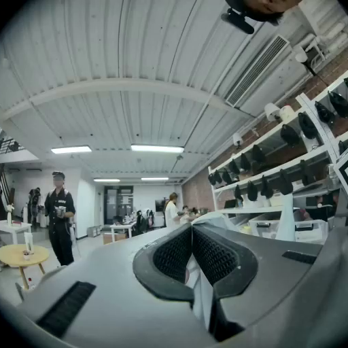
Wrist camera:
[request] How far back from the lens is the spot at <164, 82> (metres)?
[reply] about 1.21 metres
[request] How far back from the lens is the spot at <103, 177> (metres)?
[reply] about 4.49 metres
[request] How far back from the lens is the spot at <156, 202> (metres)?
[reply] about 5.34 metres
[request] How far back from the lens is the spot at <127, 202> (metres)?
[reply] about 5.27 metres
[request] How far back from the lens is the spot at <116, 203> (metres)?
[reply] about 5.22 metres
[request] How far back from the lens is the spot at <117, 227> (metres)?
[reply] about 2.49 metres
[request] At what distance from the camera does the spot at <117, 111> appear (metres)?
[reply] about 1.66 metres
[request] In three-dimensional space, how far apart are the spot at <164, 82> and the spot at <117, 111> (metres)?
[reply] about 1.03 metres
